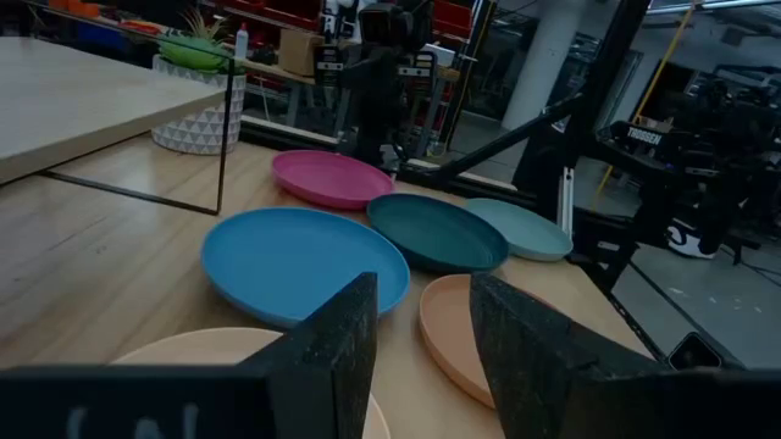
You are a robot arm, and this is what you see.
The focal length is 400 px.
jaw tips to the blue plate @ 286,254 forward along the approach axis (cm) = 28
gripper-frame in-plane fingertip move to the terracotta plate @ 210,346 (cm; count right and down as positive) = -14, 13
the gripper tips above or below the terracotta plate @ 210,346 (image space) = above
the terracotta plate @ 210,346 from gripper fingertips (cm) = 24
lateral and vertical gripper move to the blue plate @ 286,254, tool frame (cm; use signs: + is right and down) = -12, 12
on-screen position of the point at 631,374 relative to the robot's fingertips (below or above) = below
